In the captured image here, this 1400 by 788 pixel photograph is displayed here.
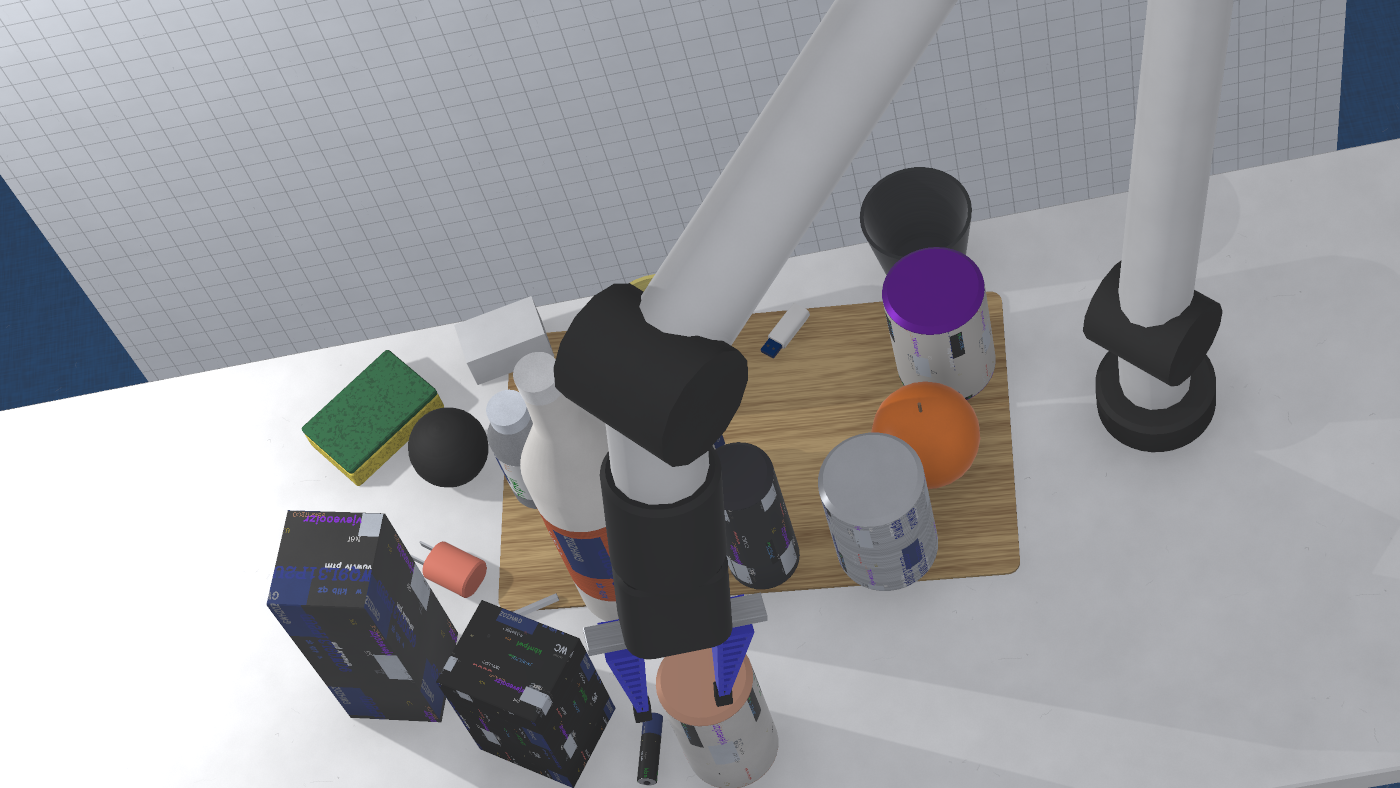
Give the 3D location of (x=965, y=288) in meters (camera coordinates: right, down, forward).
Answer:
(0.190, -0.075, 1.823)

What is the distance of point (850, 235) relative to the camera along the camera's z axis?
256.4cm

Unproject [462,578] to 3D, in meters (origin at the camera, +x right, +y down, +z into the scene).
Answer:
(-0.175, 0.136, 1.879)

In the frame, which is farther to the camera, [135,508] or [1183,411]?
[135,508]

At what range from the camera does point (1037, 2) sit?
89.93 inches

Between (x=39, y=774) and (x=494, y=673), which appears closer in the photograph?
(x=494, y=673)

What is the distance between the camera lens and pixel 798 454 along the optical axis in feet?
6.25

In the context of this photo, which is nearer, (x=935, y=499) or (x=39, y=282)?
(x=935, y=499)

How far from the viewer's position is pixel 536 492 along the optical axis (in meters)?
1.71

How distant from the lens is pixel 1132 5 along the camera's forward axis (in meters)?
2.30

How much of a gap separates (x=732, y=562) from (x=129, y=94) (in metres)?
0.78

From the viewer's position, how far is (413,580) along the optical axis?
1780mm

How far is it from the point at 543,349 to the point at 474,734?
327 millimetres

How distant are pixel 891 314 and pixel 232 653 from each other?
0.56m

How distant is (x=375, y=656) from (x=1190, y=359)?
60.0cm

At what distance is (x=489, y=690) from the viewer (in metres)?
1.72

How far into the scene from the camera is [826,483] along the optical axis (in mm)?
1764
